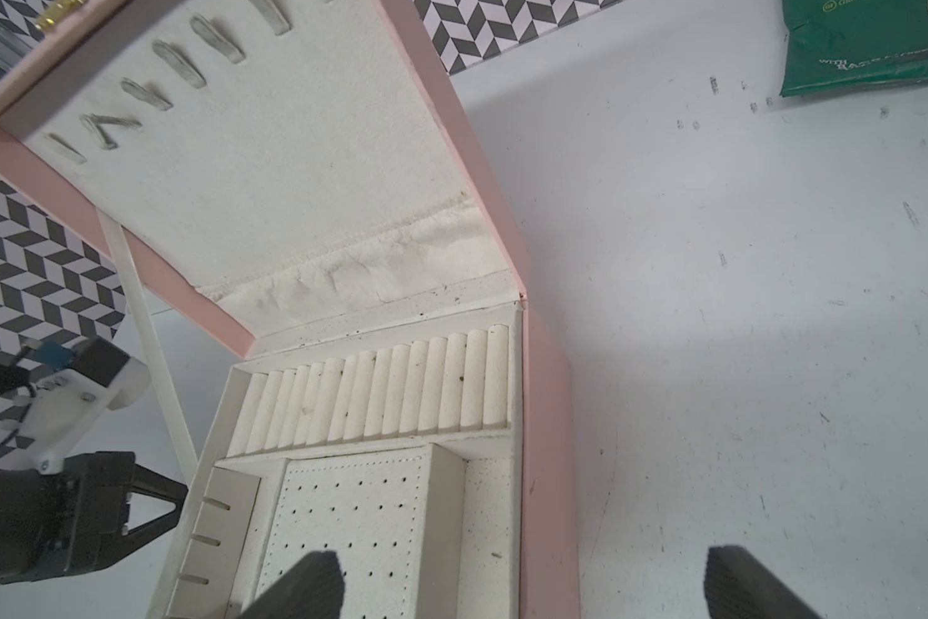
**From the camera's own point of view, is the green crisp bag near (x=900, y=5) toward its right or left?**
right

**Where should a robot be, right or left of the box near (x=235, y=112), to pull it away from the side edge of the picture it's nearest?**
right

